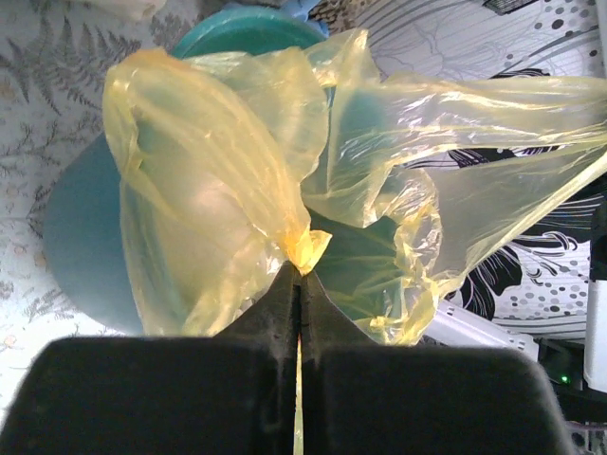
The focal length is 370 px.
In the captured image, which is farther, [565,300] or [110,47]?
[565,300]

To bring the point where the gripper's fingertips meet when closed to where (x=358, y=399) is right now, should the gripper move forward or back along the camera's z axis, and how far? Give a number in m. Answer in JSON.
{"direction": "back", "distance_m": 0.118}

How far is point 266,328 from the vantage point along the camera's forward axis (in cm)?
8.4

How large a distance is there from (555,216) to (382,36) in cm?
52.1

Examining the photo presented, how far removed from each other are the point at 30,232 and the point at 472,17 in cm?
79.6

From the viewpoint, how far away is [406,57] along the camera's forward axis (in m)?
0.794

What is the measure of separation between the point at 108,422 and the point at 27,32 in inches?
18.47

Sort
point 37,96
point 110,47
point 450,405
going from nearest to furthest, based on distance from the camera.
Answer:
point 450,405 < point 37,96 < point 110,47

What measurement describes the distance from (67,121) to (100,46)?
10.0 centimetres

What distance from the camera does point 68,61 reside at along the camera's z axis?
0.386 m

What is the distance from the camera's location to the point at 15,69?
0.351 meters

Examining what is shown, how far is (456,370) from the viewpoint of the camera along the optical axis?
34 millimetres

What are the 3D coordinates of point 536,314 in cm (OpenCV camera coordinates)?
(49.6, 17.2, 77.7)

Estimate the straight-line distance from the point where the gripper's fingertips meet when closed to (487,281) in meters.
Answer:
0.796

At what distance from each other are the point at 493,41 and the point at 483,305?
0.555 m

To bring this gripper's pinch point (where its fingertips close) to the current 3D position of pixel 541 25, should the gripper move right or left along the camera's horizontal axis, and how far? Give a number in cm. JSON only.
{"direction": "right", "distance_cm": 41.8}

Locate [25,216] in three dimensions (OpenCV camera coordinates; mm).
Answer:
(-264, -16, 346)

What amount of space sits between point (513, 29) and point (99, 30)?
0.679 metres

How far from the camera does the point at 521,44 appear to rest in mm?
664

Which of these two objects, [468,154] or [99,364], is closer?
[99,364]

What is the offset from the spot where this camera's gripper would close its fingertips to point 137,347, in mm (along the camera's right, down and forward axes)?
(-14, -5, -115)

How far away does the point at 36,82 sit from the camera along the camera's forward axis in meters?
0.363

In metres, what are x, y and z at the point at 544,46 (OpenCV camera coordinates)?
(0.427, -0.330, 0.644)

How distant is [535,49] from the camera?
654mm

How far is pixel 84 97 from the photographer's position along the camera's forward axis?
1.298 ft

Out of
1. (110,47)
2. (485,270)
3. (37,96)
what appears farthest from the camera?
(485,270)
